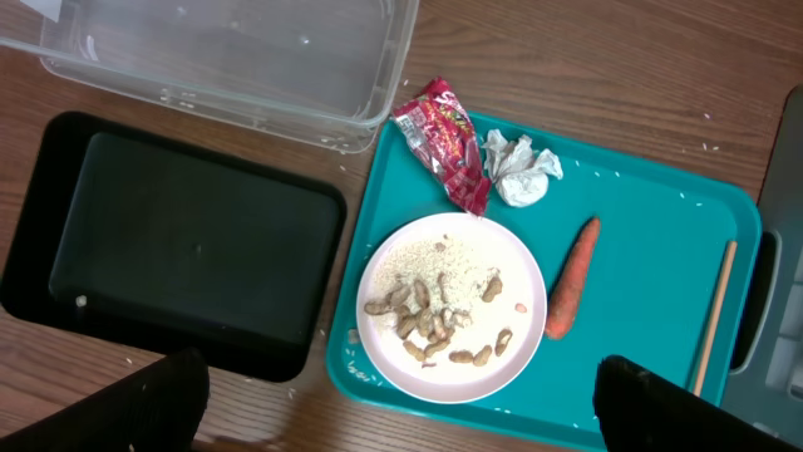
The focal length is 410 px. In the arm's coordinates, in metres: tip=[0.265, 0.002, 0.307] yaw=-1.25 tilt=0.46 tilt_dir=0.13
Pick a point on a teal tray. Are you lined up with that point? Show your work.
Teal tray: pixel (673, 214)
Spot straight below the gripper: (371, 261)
Offset right in the picture ≈ 0.320 m
Offset up in the picture ≈ 0.050 m
Picture right, in the arm's axes = (cos(yaw), sin(yaw)) = (cos(-1.25), sin(-1.25)) = (0.315, -0.949)
Picture up, in the arm's axes = (-sin(yaw), cos(yaw)) = (0.949, 0.315)
Move = offset right × picture right + offset up × picture up = 0.320 × (0.315, -0.949) + 0.050 × (0.949, 0.315) = (0.148, -0.288) m
New position = tip + move = (0.265, 0.002) + (0.148, -0.288) = (0.413, -0.286) m
Length of the move = √(0.148² + (-0.288)²) = 0.324 m
Lined up (within 0.02 m)? 0.324 ≥ 0.02, so no
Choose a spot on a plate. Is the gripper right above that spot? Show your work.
Plate: pixel (474, 383)
Spot straight below the gripper: (371, 261)
Offset right in the picture ≈ 0.105 m
Offset up in the picture ≈ -0.122 m
Picture right, in the arm's axes = (cos(yaw), sin(yaw)) = (cos(-1.25), sin(-1.25)) = (0.315, -0.949)
Picture up, in the arm's axes = (-sin(yaw), cos(yaw)) = (0.949, 0.315)
Move = offset right × picture right + offset up × picture up = 0.105 × (0.315, -0.949) + (-0.122) × (0.949, 0.315) = (-0.083, -0.138) m
New position = tip + move = (0.265, 0.002) + (-0.083, -0.138) = (0.182, -0.136) m
Length of the move = √((-0.083)² + (-0.138)²) = 0.161 m
Lined up (within 0.02 m)? 0.161 ≥ 0.02, so no
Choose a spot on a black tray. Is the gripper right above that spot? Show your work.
Black tray: pixel (177, 234)
Spot straight below the gripper: (371, 261)
Offset right in the picture ≈ -0.188 m
Offset up in the picture ≈ 0.024 m
Picture right, in the arm's axes = (cos(yaw), sin(yaw)) = (cos(-1.25), sin(-1.25)) = (0.315, -0.949)
Picture up, in the arm's axes = (-sin(yaw), cos(yaw)) = (0.949, 0.315)
Move = offset right × picture right + offset up × picture up = -0.188 × (0.315, -0.949) + 0.024 × (0.949, 0.315) = (-0.036, 0.186) m
New position = tip + move = (0.265, 0.002) + (-0.036, 0.186) = (0.229, 0.188) m
Length of the move = √((-0.036)² + 0.186²) = 0.189 m
Lined up (within 0.02 m)? 0.189 ≥ 0.02, so no
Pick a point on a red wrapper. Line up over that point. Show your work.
Red wrapper: pixel (433, 123)
Spot straight below the gripper: (371, 261)
Offset right in the picture ≈ 0.057 m
Offset up in the picture ≈ 0.131 m
Picture right, in the arm's axes = (cos(yaw), sin(yaw)) = (cos(-1.25), sin(-1.25)) = (0.315, -0.949)
Picture up, in the arm's axes = (-sin(yaw), cos(yaw)) = (0.949, 0.315)
Move = offset right × picture right + offset up × picture up = 0.057 × (0.315, -0.949) + 0.131 × (0.949, 0.315) = (0.142, -0.013) m
New position = tip + move = (0.265, 0.002) + (0.142, -0.013) = (0.407, -0.011) m
Length of the move = √(0.142² + (-0.013)²) = 0.143 m
Already lined up (within 0.02 m)? 0.143 ≥ 0.02, so no
